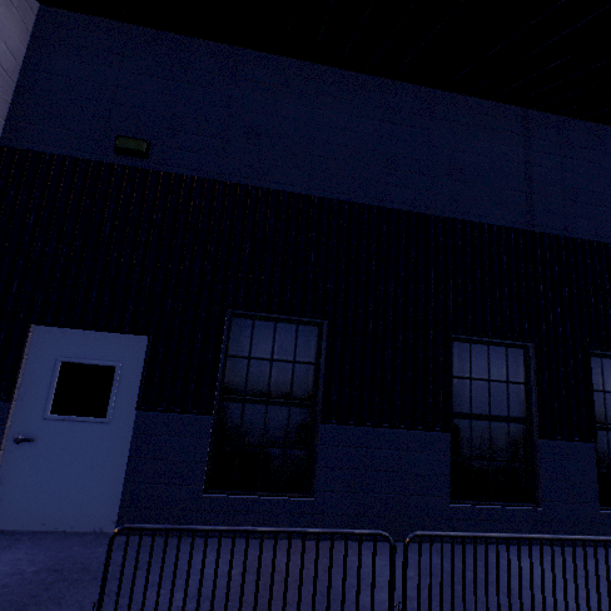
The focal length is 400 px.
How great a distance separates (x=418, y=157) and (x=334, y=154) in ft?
4.95

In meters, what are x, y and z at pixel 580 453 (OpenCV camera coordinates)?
(4.36, 2.34, 6.35)

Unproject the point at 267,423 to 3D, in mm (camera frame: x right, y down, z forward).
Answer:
(-540, 1683, 5807)

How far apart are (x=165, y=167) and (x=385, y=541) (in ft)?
20.7

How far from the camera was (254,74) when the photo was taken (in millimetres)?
6647

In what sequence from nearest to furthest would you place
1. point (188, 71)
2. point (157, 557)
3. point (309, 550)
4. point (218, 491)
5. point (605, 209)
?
point (157, 557) < point (309, 550) < point (218, 491) < point (188, 71) < point (605, 209)

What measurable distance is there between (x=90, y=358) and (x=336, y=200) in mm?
4297

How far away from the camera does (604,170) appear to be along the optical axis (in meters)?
7.50

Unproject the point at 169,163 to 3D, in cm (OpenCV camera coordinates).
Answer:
(-208, -219, 612)

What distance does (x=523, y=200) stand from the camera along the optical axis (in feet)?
23.2

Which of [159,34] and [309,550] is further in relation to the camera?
[159,34]

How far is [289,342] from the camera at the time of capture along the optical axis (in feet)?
19.9

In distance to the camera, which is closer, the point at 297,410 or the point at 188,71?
the point at 297,410

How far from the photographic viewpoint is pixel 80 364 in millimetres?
5514

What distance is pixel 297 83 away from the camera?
6.75 meters

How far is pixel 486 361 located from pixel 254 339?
3775 mm

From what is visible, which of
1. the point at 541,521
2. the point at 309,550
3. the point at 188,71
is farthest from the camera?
the point at 188,71

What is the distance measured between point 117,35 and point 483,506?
9258 mm

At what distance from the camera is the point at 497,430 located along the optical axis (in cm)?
635

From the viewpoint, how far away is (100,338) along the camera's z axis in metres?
5.59

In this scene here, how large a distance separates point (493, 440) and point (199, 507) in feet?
14.7

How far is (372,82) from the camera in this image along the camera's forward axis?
23.0ft

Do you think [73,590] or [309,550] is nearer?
[73,590]
